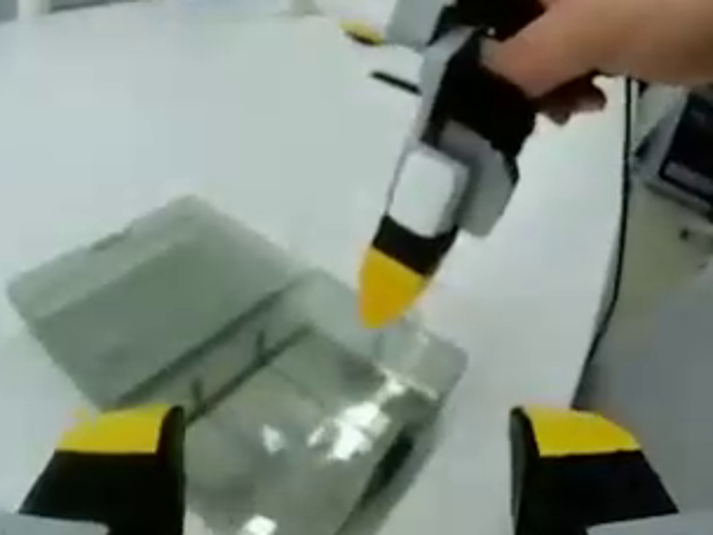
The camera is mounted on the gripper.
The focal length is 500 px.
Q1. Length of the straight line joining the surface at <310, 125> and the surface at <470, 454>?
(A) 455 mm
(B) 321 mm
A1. (A) 455 mm

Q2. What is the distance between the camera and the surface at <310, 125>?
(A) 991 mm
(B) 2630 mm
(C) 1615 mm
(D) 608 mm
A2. (D) 608 mm

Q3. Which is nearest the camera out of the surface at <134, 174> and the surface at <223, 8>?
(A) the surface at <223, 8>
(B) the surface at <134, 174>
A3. (B) the surface at <134, 174>

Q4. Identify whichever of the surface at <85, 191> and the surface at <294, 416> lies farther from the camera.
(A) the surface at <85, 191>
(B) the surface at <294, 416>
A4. (A) the surface at <85, 191>

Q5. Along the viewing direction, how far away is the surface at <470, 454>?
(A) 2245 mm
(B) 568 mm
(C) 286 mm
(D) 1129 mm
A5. (C) 286 mm

